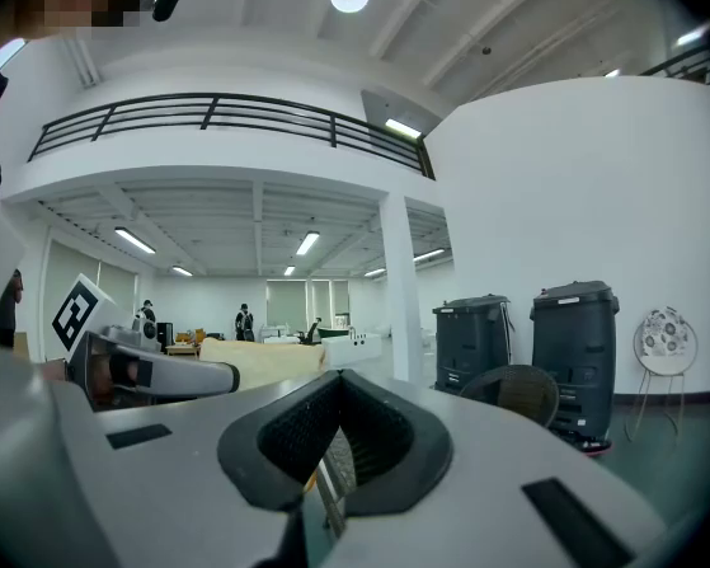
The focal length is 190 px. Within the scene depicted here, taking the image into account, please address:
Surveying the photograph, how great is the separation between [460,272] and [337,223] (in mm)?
2122

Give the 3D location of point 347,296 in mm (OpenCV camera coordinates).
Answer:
(-231, 393, 5887)

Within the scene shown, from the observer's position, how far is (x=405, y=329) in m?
1.883

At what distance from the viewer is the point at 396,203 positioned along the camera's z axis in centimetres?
209.5

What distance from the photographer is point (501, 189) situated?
68.85 inches

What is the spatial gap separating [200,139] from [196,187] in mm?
744

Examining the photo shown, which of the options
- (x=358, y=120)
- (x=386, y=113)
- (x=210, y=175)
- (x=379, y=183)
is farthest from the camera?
(x=386, y=113)

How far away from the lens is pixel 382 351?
5176mm

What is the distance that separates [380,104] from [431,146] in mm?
2825

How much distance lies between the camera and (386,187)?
2071 mm

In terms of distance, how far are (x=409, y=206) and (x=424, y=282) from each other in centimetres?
383.7

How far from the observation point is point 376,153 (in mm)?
2328

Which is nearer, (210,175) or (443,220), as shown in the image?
(210,175)

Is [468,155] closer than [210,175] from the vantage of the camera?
No

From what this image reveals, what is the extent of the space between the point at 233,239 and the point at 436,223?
4.043 m

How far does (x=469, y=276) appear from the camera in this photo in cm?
221.0

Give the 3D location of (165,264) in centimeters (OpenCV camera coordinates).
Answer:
(-524.9, -49.0, 392.1)

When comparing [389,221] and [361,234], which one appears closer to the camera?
[389,221]

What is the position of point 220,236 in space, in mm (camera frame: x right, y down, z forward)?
(-2511, -873, 3043)

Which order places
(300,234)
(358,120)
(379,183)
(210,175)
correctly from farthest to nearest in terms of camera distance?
(300,234) > (358,120) > (379,183) > (210,175)

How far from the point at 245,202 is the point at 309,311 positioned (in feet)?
12.697

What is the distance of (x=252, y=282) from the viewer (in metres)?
5.625

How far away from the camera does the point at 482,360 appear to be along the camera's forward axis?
131.3 cm
